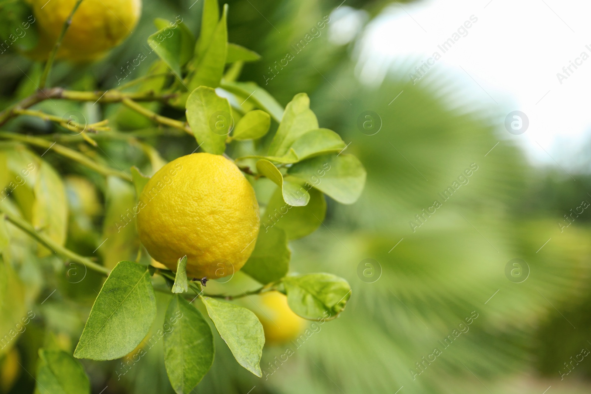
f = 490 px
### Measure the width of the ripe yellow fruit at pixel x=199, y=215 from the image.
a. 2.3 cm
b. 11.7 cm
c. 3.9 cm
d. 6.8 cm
d

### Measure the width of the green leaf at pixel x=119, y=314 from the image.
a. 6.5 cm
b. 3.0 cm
b

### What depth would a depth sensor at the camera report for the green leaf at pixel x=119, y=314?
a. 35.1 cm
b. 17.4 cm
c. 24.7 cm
c

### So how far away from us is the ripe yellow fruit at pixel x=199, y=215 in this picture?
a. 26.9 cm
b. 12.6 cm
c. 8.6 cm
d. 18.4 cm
a

